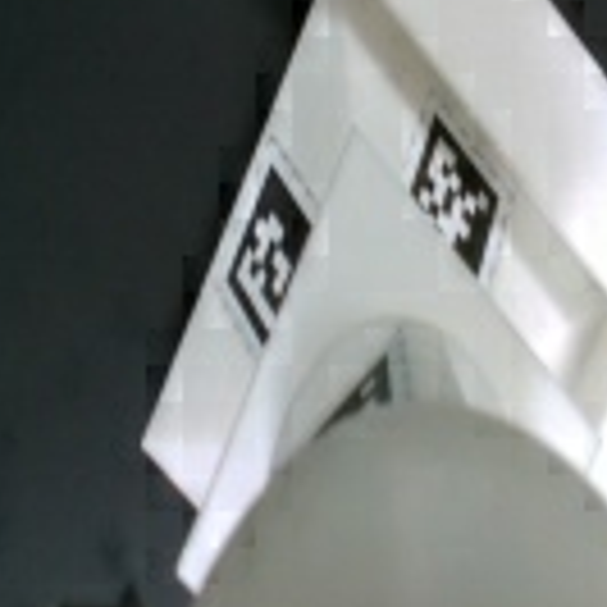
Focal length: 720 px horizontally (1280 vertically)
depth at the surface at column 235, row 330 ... 7.0 in
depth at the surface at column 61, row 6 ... 7.4 in
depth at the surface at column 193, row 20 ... 7.3 in
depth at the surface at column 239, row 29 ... 7.3 in
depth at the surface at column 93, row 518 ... 7.9 in
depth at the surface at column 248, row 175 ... 7.1 in
